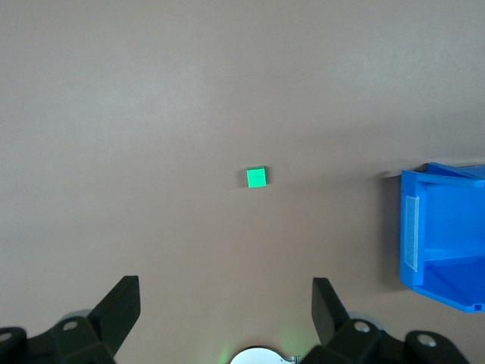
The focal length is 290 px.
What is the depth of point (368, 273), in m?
0.649
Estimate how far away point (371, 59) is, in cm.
55.2
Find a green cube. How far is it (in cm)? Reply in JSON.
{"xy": [256, 174], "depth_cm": 58.5}
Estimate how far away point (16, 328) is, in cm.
10.3
